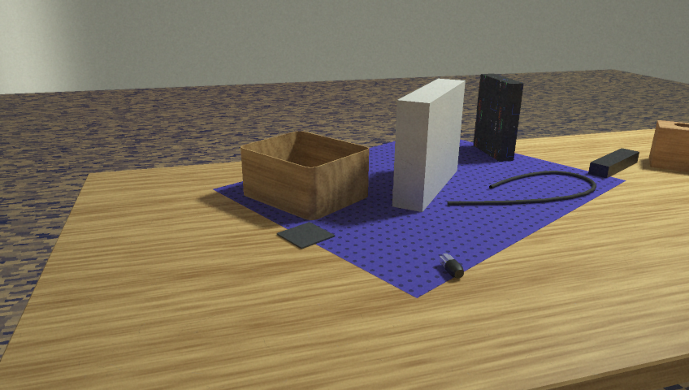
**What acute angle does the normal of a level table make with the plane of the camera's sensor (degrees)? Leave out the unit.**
22

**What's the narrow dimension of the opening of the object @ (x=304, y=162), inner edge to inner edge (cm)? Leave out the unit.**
11.4

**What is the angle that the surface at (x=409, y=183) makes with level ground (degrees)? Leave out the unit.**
90

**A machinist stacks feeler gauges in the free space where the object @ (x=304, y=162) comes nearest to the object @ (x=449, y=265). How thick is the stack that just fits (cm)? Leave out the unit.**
17.3

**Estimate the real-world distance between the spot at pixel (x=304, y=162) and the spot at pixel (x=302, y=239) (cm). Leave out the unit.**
22.5

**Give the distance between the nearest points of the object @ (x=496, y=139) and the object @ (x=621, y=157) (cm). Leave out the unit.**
11.6

